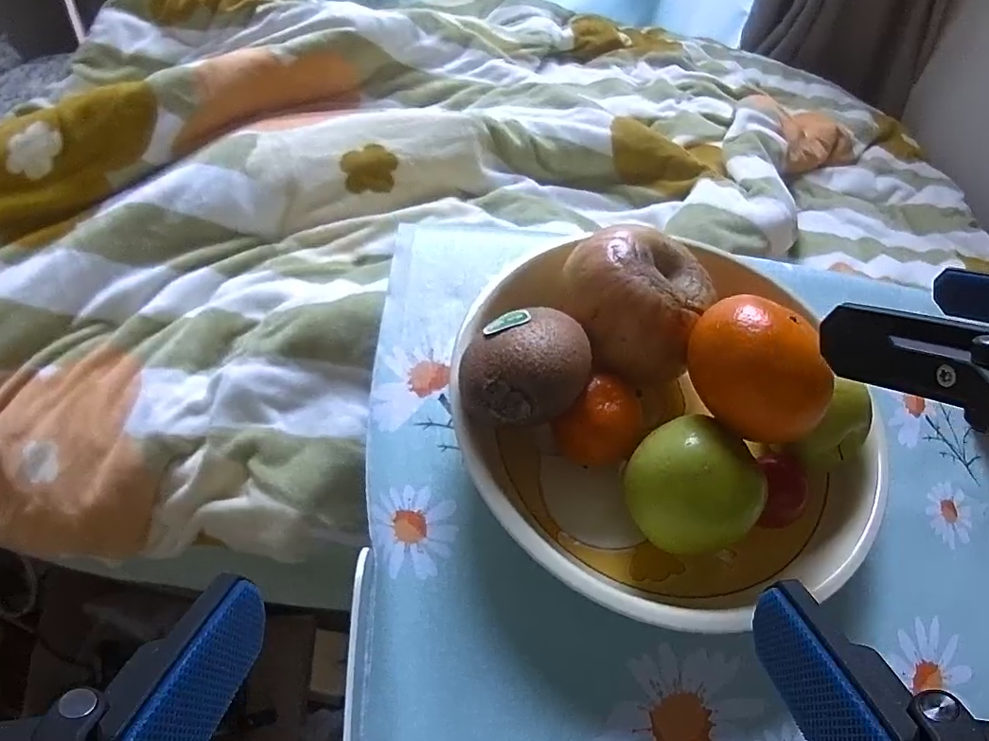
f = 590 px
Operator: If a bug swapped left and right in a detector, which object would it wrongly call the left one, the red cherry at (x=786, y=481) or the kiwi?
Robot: The red cherry
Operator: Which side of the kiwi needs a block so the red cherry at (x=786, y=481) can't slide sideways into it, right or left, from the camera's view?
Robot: Right
